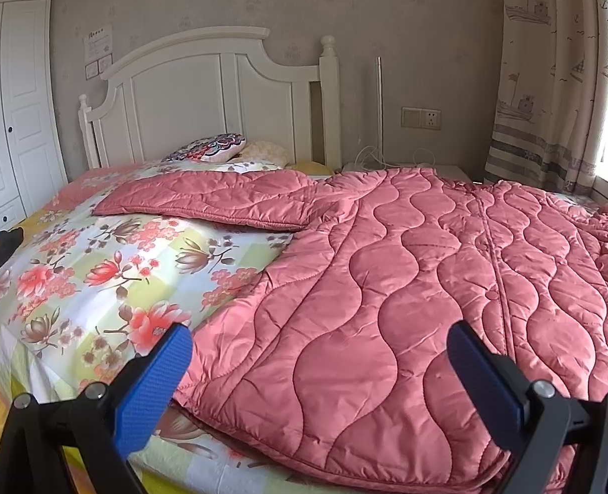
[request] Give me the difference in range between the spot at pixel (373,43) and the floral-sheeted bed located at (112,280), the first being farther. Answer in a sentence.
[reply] The spot at pixel (373,43) sits deeper in the scene than the floral-sheeted bed located at (112,280), by 28.6 inches.
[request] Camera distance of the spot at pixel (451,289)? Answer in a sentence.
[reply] Measured from the camera, the spot at pixel (451,289) is 11.4 inches away.
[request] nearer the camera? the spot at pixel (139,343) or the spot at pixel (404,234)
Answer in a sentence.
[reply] When the spot at pixel (139,343) and the spot at pixel (404,234) are compared by distance to the camera, the closer is the spot at pixel (139,343).
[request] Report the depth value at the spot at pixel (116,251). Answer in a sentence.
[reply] The distance between the lens and the spot at pixel (116,251) is 15.0 inches.
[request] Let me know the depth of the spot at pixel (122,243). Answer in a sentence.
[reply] The spot at pixel (122,243) lies at roughly 15.6 inches from the camera.
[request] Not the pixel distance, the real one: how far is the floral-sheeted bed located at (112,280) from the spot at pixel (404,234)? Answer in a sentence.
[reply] The Euclidean distance from the floral-sheeted bed located at (112,280) to the spot at pixel (404,234) measures 15.2 inches.
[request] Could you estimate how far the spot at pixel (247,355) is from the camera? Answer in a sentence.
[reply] The image puts the spot at pixel (247,355) at a depth of 9.5 inches.
